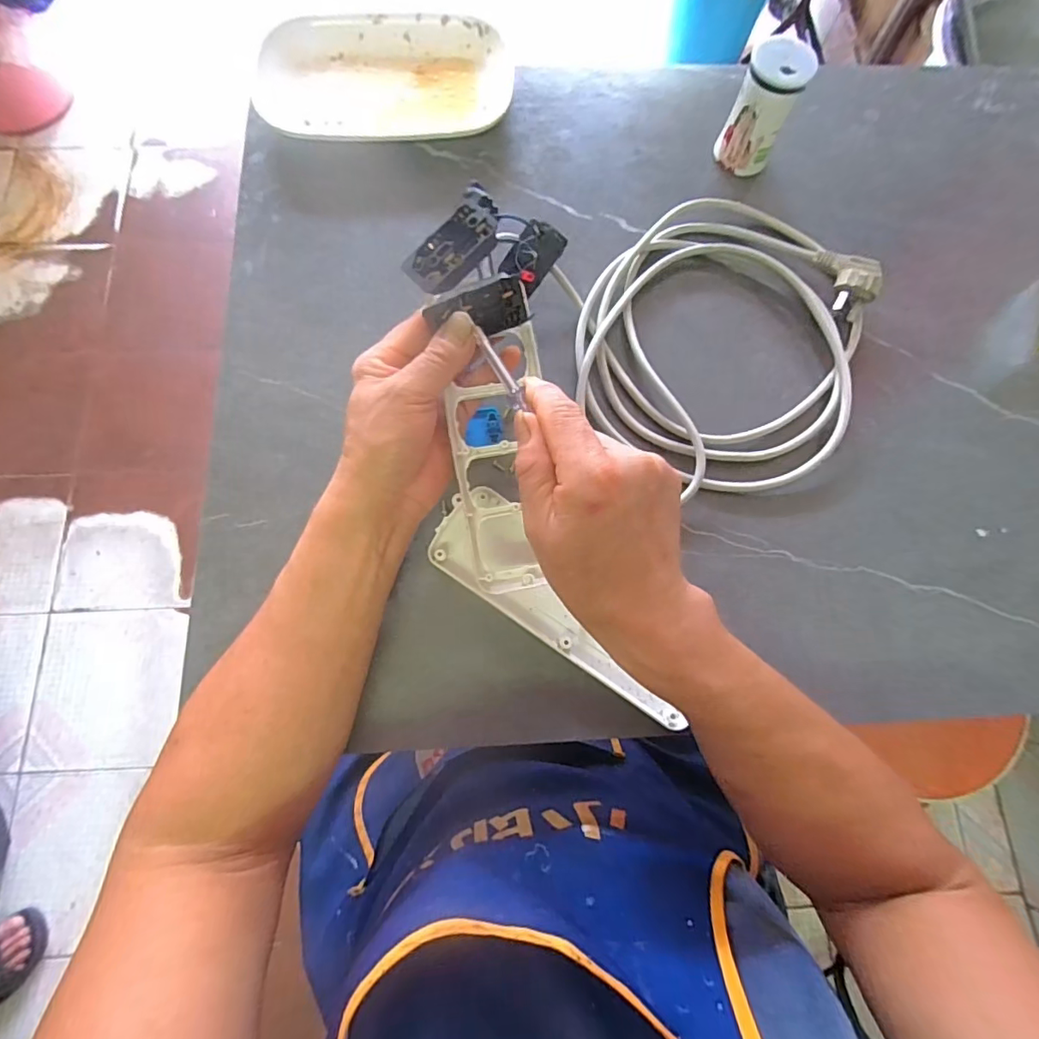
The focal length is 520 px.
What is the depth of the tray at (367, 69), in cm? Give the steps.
Opposite edges: (254, 76), (514, 76)
Real size ~ 23.4 cm
Apparent size = 514 - 254 = 260 px
Depth = focal length * real size / apparent size = 520 * 23.4 / 260 = 46.8 cm
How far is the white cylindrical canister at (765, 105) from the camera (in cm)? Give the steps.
Opposite edges: (797, 38), (724, 170)
Real size ~ 12.6 cm
Apparent size = sqrt((797 - 724)**2 + (170 - 38)**2) = 151 px
Depth = focal length * real size / apparent size = 520 * 12.6 / 151 = 43.4 cm
